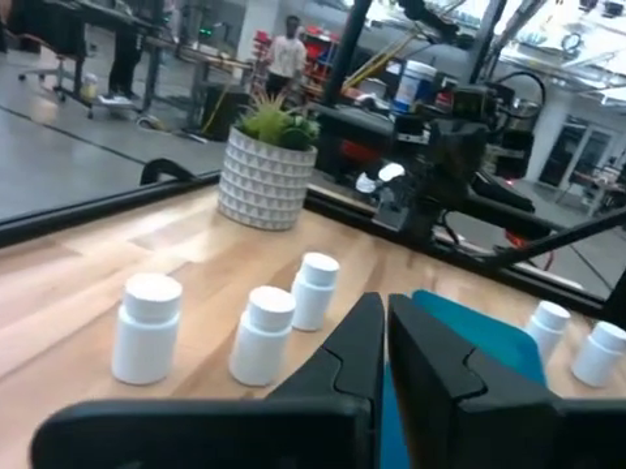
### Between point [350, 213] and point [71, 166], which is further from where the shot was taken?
point [71, 166]

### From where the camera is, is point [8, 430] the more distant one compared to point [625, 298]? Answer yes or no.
no

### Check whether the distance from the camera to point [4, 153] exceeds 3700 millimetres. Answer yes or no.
no

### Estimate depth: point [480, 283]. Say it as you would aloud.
five hundred eighty-one millimetres

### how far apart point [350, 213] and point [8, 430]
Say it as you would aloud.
four hundred ninety-four millimetres

